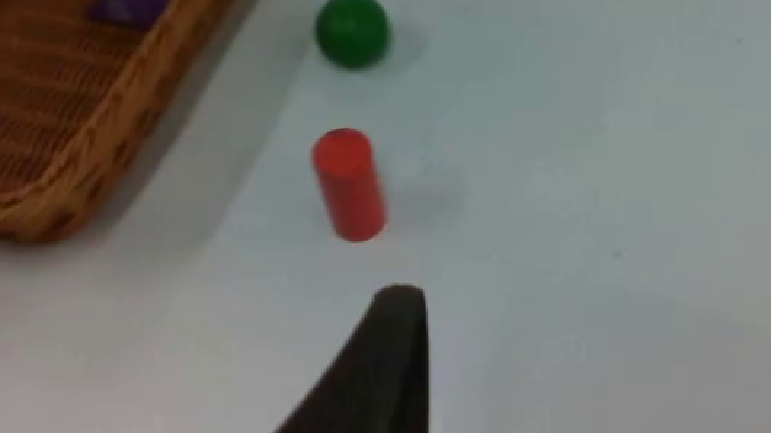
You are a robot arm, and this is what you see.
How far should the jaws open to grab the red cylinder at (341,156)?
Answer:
The red cylinder at (341,156): about 26 mm.
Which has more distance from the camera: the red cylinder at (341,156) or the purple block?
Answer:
The purple block lies farther out.
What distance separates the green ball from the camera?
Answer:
Around 508 mm.
